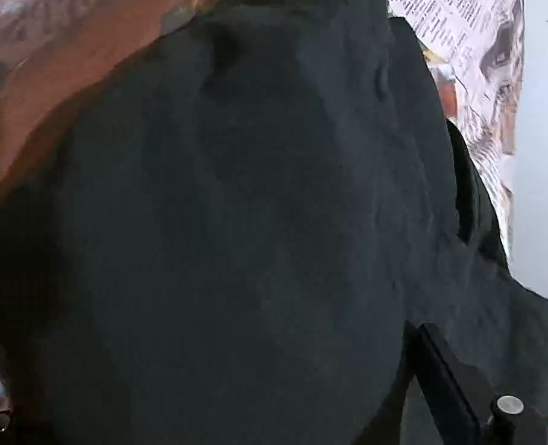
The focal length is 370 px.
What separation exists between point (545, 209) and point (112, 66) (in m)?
1.599

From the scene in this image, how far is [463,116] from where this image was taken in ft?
1.007

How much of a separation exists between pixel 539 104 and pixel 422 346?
1.344 m

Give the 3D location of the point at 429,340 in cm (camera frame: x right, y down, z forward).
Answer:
(4.4, 3.3, 9.5)

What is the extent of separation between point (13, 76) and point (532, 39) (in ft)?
4.437

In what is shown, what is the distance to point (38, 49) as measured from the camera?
0.068m

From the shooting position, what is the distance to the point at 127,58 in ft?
0.267

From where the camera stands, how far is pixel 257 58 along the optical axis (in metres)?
0.083

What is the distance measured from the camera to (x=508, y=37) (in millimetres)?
347

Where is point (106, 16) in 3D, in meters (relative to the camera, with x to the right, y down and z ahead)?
(-0.046, -0.055, 0.081)

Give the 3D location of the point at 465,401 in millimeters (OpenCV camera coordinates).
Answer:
(43, 41, 68)

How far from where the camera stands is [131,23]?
85 mm

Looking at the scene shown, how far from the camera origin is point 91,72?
2.95 inches

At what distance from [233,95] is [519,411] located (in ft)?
0.322

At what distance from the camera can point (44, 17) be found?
71mm

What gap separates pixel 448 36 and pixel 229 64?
271 millimetres

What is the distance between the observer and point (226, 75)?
8.2 cm

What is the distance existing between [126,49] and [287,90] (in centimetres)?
4.3
